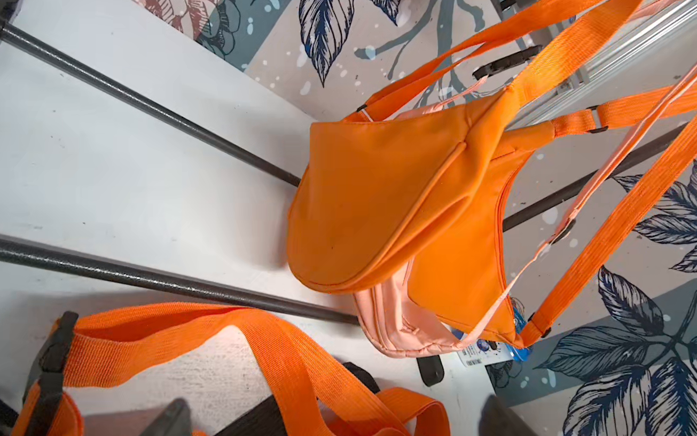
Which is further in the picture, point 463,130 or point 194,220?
point 194,220

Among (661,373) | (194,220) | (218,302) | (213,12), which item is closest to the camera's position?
(218,302)

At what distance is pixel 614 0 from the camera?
247 mm

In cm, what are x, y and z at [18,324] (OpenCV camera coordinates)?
(-20.9, 6.3, 21.9)

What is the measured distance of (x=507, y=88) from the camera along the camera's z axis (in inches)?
9.99

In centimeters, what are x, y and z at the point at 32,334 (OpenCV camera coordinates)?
(-20.2, 7.0, 22.2)

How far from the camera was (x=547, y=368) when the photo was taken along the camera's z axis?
2.331ft

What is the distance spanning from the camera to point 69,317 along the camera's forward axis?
21.0cm

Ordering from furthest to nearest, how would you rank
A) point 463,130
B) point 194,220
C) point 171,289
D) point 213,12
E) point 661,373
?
1. point 661,373
2. point 213,12
3. point 194,220
4. point 171,289
5. point 463,130

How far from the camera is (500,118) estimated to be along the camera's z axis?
0.25m

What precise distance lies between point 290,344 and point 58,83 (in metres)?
0.31

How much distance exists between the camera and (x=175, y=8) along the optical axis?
503mm

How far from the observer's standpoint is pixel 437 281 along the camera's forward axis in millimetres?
416

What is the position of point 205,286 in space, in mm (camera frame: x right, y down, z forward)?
(-133, 59, 330)

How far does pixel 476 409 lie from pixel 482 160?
0.52 m

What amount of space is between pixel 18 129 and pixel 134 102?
0.11 metres

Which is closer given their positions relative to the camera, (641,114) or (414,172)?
(414,172)

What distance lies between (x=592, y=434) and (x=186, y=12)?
91.5 cm

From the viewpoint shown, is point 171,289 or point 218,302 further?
point 218,302

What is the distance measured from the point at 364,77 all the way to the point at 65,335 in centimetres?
61.5

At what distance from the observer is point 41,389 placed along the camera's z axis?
6.69 inches

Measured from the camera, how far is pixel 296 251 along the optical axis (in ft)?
1.19

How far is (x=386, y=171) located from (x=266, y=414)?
225 millimetres
